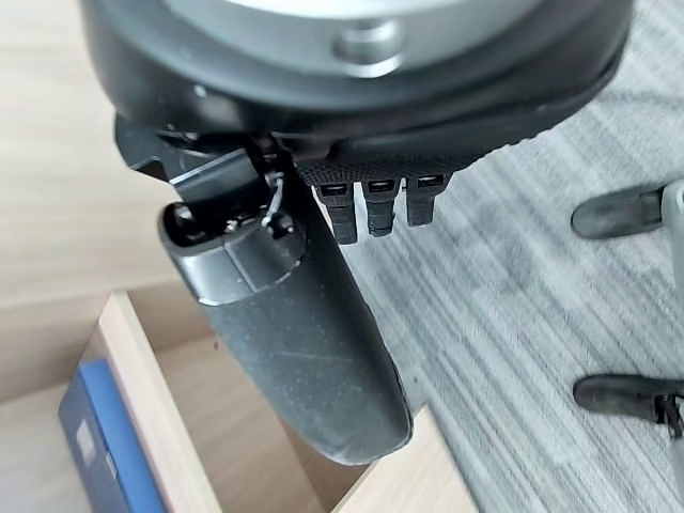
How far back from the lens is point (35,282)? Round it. 33 centimetres, roughly.
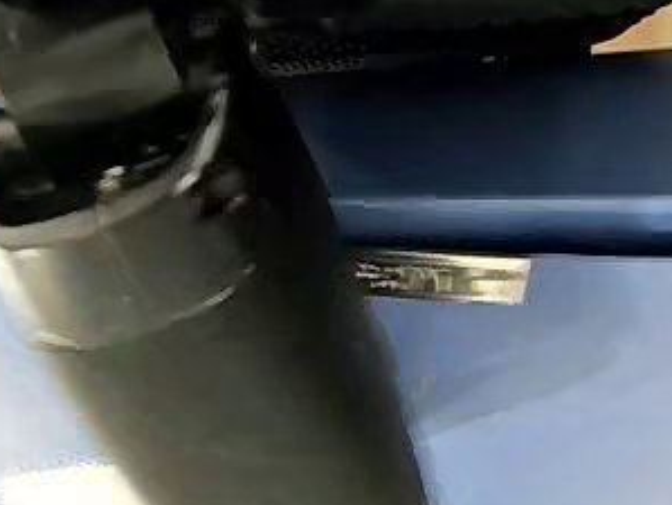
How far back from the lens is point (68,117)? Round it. 6 centimetres, roughly.
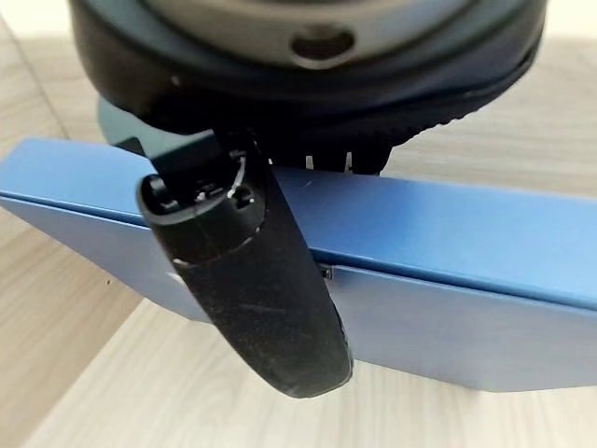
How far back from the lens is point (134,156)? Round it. 9 centimetres, roughly.
